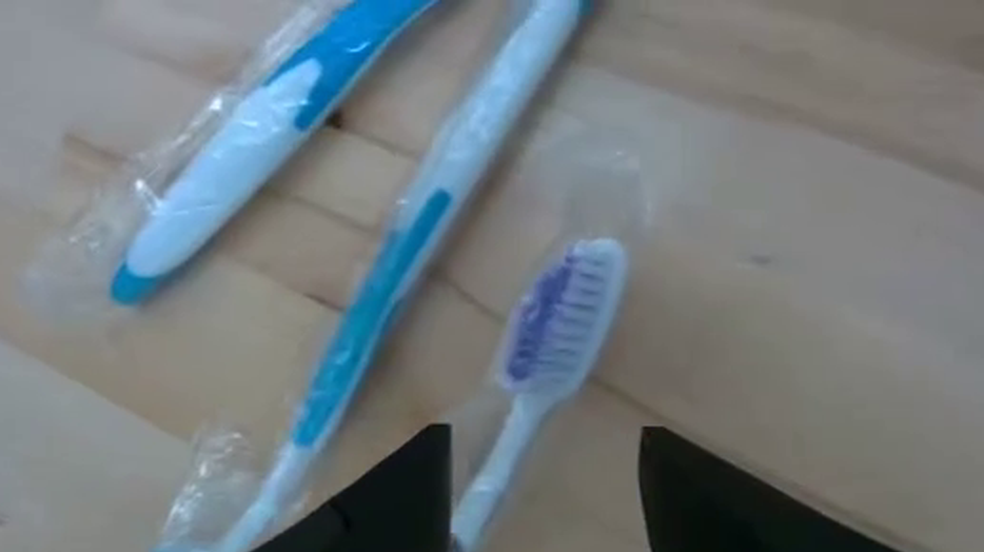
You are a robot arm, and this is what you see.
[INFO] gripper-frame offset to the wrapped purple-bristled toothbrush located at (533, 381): left by 0.2 cm; up by 0.7 cm; forward by 1.4 cm
